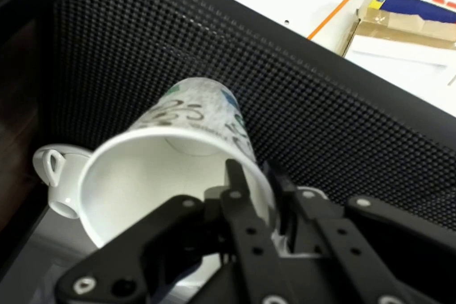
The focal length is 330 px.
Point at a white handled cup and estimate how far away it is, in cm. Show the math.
Location: (68, 178)
Opposite edges: (51, 208), (64, 144)
Apparent span = √((64 - 51)² + (208 - 144)²) = 65 px
Physical span ≈ 6.9 cm
Distance from the camera = focal length · physical span / apparent span = 330 · 6.9 / 65 = 35.0 cm
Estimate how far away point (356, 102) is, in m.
0.212
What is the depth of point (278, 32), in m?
0.215
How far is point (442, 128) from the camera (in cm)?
23.0
